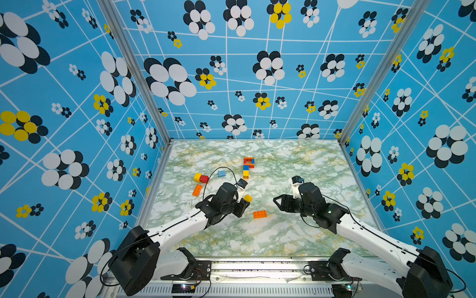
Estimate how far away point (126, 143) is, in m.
0.844
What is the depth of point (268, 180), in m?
1.032
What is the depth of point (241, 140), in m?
1.230
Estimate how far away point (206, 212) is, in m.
0.596
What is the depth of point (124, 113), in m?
0.837
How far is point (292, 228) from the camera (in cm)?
86.1
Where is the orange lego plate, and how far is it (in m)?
(249, 161), 1.098 m
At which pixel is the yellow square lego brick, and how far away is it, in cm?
(196, 177), 101.5 cm
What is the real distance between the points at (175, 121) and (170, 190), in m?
0.435
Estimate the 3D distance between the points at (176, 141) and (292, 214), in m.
0.849
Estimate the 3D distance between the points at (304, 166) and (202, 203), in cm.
69.6
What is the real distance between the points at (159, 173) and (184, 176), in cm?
16.2
